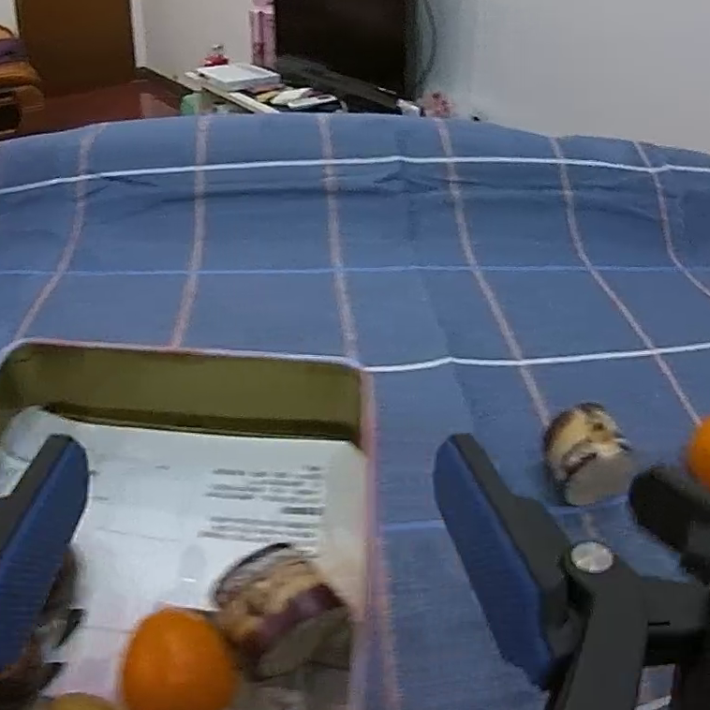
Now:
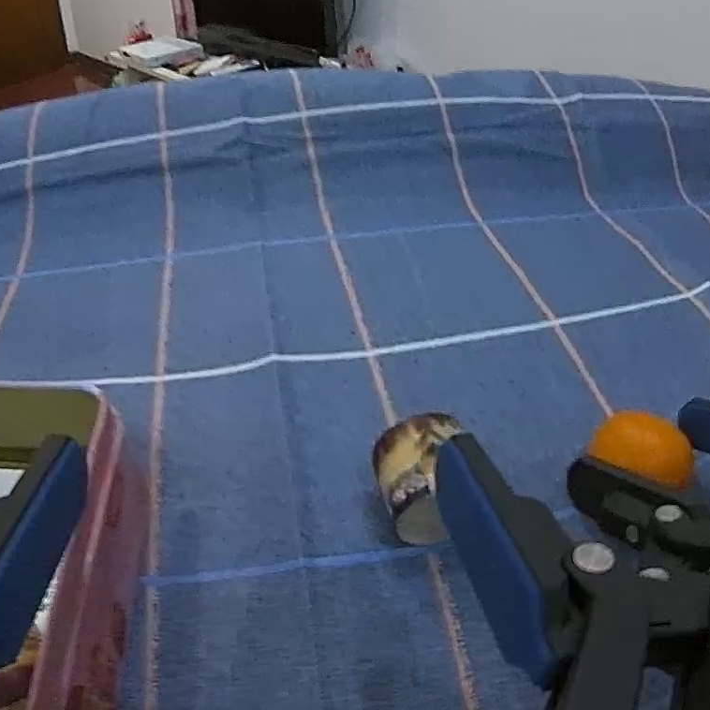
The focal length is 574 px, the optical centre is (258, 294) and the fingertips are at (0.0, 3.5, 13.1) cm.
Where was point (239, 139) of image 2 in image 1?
[396, 174]
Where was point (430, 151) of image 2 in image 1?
[549, 203]
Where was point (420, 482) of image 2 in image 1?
[590, 449]
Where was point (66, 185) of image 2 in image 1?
[230, 195]
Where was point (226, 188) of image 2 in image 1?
[381, 216]
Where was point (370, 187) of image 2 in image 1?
[502, 229]
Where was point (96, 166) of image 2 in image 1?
[265, 181]
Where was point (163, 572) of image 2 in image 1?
[387, 521]
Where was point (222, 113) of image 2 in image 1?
[381, 150]
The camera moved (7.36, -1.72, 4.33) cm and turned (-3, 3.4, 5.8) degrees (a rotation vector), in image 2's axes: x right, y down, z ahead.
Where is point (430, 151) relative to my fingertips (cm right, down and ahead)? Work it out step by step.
Same point in image 1: (549, 203)
Lens distortion: too large to triangulate
Depth ≈ 33.4 cm
Right of the camera ≈ 10.6 cm
Down from the camera ≈ -8.8 cm
Offset = (right, down, depth) - fingertips = (10.6, -8.8, 33.4) - (0.0, 3.5, 13.1) = (10.6, -12.3, 20.3) cm
Would closing now pinch that exact spot? no
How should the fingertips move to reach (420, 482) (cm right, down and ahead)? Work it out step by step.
Same point in image 1: (590, 449)
Lens distortion: too large to triangulate
Depth ≈ 15.3 cm
Right of the camera ≈ 4.6 cm
Down from the camera ≈ 5.4 cm
Offset = (right, down, depth) - fingertips = (4.6, 5.4, 15.3) - (0.0, 3.5, 13.1) = (4.6, 1.9, 2.2) cm
Would closing now pinch that exact spot? no
